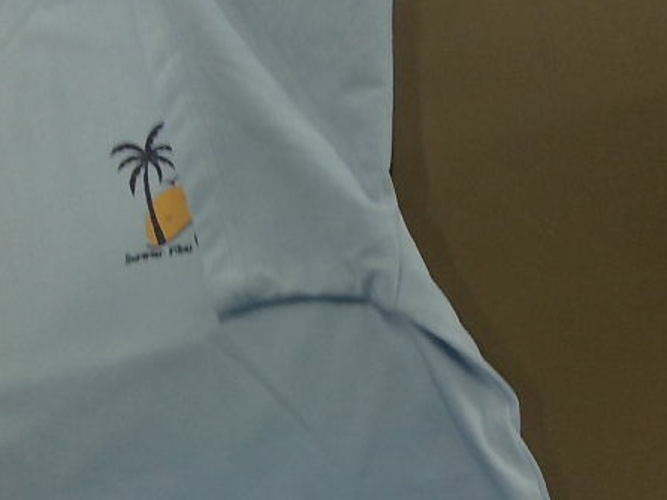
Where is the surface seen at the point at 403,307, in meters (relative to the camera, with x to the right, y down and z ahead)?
(0.032, 0.027, 0.322)

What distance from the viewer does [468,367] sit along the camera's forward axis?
314 millimetres

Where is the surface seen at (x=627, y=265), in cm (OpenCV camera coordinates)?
(12.5, 0.7, 29.6)

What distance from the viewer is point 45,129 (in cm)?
37.5

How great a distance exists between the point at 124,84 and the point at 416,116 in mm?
155

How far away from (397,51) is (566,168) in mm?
95

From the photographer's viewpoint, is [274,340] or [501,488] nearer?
[501,488]

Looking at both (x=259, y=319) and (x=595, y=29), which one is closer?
(x=595, y=29)

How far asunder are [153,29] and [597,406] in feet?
0.909

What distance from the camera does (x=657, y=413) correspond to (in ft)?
0.962

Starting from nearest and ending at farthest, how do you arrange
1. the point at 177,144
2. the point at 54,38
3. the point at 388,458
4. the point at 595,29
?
the point at 595,29, the point at 388,458, the point at 177,144, the point at 54,38

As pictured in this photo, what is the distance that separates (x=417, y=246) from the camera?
32.1cm

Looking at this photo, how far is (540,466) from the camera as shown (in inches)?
12.05

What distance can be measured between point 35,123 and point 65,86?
0.027 meters

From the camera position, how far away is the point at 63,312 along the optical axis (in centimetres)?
37.1

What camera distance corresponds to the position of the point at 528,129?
1.009 ft

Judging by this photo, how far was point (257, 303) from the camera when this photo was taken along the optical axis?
13.38 inches

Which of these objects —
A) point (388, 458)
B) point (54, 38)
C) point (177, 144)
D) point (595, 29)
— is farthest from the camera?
point (54, 38)

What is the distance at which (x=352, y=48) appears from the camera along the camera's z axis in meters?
0.322

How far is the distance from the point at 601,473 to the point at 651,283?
0.273ft

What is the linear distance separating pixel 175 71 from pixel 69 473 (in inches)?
8.62

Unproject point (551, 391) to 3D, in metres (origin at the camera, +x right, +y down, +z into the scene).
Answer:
(0.095, 0.061, 0.305)
